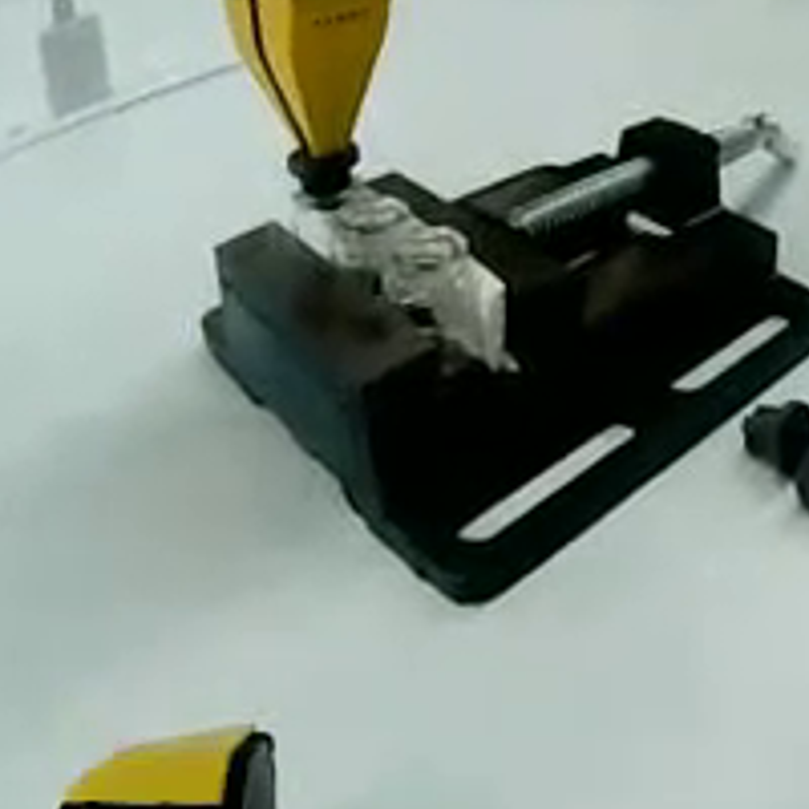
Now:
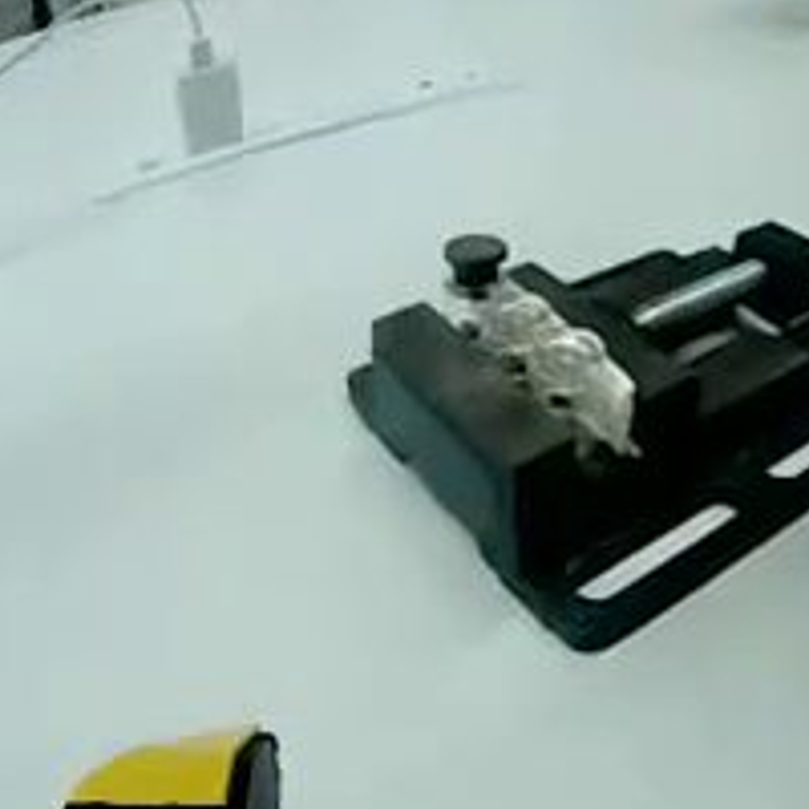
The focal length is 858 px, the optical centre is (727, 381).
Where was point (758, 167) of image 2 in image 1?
[647, 81]
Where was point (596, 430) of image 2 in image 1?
[466, 345]
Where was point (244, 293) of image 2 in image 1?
[104, 248]
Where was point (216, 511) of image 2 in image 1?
[67, 479]
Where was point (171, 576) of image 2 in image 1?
[21, 555]
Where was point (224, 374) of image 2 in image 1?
[80, 333]
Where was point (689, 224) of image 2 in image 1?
[574, 143]
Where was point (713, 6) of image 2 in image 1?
out of view
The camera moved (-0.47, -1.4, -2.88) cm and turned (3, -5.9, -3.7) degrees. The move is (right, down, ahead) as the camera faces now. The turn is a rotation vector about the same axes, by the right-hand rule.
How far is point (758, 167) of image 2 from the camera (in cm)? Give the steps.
In image 1: (647, 81)
Lens distortion: too large to triangulate
Depth ~ 45.9 cm
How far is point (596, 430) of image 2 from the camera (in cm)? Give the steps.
In image 1: (466, 345)
Lens distortion: too large to triangulate
Depth ~ 22.2 cm
